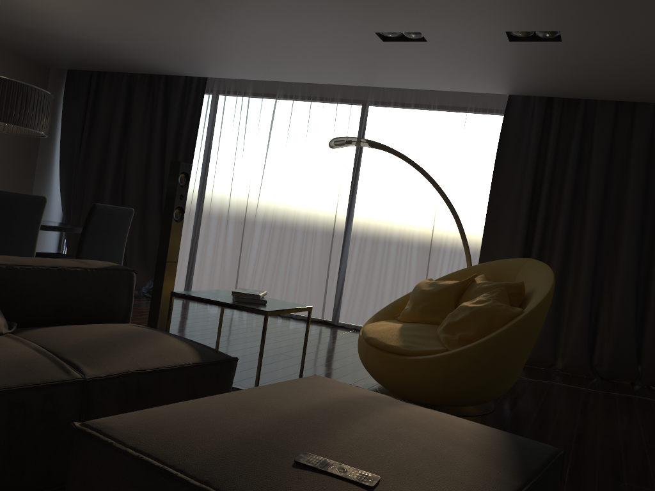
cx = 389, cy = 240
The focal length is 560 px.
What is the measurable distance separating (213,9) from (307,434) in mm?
3622

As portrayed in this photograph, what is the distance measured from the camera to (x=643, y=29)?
347 centimetres

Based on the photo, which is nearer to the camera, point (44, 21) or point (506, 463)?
point (506, 463)

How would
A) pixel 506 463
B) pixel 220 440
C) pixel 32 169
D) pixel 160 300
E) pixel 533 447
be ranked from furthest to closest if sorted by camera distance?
pixel 32 169, pixel 160 300, pixel 533 447, pixel 506 463, pixel 220 440

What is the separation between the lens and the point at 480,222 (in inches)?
227

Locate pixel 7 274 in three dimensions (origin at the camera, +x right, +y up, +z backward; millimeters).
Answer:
(-1600, -146, -2360)

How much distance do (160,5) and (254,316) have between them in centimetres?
315

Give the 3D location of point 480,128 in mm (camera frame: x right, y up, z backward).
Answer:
(946, 1157, -5823)

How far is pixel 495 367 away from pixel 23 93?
362 cm

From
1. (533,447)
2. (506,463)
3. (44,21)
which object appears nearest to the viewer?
(506,463)

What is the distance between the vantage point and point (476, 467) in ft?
4.90

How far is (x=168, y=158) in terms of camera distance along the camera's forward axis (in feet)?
21.4

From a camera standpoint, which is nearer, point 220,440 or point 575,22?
point 220,440

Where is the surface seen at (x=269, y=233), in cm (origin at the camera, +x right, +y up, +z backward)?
(-136, 8, -641)

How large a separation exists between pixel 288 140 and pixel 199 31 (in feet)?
5.94

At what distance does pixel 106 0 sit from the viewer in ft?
14.0

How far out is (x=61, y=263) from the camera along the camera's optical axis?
2.61 meters

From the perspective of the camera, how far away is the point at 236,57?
17.3 feet

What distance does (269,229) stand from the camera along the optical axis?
21.0 feet

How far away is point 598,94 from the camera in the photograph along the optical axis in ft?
15.9

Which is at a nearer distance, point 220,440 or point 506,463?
point 220,440

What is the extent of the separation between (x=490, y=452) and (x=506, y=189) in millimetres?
3982

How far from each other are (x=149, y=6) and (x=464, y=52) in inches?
94.9
